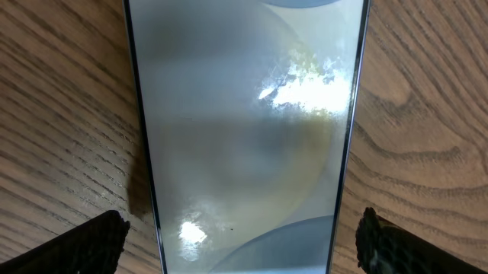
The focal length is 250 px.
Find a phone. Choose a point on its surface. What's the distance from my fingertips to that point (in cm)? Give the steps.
Where the fingertips would meet: at (242, 224), depth ~ 9.5 cm
Phone: at (246, 64), depth ~ 8.1 cm
Forward = object depth - fingertip depth = 8.1 - 9.5 = -1.4 cm
Right of the fingertips ~ 0.2 cm
Down from the fingertips ~ -5.8 cm
Distance = sqrt(forward**2 + right**2 + down**2) = sqrt((-1.4)**2 + 0.2**2 + (-5.8)**2) = 6.0 cm
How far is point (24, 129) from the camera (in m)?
0.09
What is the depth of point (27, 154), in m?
0.10
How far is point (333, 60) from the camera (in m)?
0.08
